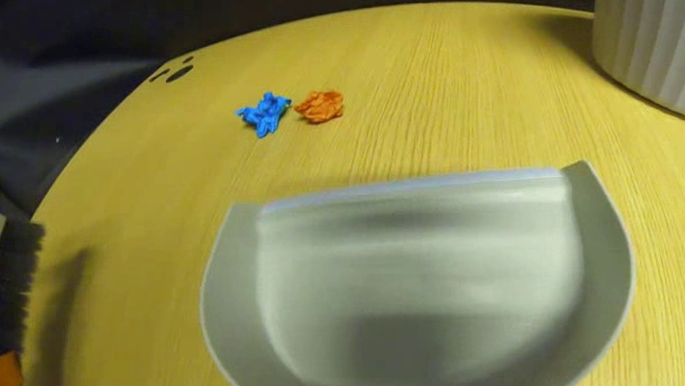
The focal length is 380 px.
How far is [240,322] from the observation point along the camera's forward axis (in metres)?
0.164

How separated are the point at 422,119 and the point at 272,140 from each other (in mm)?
117

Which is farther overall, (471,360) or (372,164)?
(372,164)

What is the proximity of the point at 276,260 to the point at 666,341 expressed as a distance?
213 mm

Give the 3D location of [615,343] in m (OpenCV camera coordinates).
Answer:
(0.125, 0.072, 0.120)

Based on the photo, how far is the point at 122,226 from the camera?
0.288 m

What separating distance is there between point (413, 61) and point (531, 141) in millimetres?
166

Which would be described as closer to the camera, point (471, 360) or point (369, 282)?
point (471, 360)

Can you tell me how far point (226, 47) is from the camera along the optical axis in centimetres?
54.8

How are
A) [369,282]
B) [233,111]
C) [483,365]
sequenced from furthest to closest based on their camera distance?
1. [233,111]
2. [369,282]
3. [483,365]

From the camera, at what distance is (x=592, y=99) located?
250 mm

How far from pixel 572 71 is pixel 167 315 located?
1.310ft

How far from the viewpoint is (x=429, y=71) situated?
31.7 cm

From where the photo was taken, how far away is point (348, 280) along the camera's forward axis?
0.585 ft

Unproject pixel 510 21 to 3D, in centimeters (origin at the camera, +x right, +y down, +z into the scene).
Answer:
(18.8, -26.6, 38.9)

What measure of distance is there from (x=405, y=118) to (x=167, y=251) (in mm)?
203

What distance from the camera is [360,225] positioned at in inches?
7.50

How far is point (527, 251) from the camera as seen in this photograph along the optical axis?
160 millimetres

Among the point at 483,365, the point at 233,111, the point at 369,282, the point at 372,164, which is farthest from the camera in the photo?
the point at 233,111

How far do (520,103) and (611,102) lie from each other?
3.34 inches

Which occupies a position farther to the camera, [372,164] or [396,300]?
[372,164]

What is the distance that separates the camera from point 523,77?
0.939 ft

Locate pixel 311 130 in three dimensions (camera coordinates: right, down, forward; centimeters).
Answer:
(-2.6, -5.7, 28.8)
